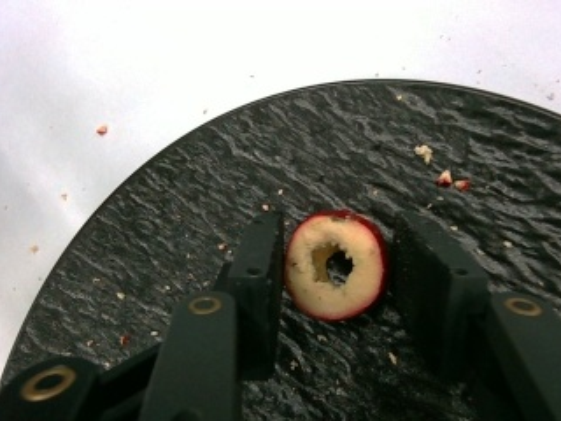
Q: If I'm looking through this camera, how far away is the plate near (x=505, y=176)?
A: 10.0 centimetres
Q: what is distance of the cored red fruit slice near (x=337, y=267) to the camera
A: 10.3 centimetres
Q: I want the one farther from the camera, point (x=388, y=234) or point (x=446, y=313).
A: Point (x=388, y=234)
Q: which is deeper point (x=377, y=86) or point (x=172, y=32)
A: Point (x=172, y=32)
